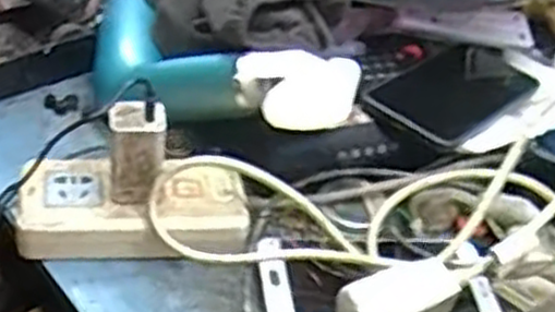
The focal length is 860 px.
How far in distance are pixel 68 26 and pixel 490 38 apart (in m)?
0.390

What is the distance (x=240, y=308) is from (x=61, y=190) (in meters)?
0.140

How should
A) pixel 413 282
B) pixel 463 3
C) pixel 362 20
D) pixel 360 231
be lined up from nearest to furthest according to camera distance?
pixel 413 282 → pixel 360 231 → pixel 463 3 → pixel 362 20

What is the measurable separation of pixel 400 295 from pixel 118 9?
0.366 metres

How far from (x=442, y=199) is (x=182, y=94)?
19.9 centimetres

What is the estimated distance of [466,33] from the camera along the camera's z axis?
0.813 metres

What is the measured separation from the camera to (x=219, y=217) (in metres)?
0.557

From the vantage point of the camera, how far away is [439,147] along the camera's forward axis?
619mm

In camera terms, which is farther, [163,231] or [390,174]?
[390,174]

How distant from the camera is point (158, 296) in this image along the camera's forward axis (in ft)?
1.760

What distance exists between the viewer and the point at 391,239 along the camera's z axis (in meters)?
0.593

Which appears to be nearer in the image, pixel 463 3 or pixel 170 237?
pixel 170 237

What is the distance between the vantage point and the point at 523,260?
0.546 meters

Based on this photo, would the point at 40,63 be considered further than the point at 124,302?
Yes

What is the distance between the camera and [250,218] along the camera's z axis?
570mm

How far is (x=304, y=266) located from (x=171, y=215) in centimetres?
9.2

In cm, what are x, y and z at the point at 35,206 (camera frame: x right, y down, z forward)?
(-15.6, 3.2, 54.1)

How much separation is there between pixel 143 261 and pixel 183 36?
0.606 ft

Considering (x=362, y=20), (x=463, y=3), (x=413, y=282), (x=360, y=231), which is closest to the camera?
(x=413, y=282)

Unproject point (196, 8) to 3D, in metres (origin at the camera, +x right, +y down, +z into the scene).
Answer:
(-0.060, -0.110, 0.644)

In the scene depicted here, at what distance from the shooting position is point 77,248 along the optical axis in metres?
0.539

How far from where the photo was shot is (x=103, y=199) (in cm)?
55.7

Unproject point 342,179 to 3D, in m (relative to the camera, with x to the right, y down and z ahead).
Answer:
(0.046, 0.017, 0.613)
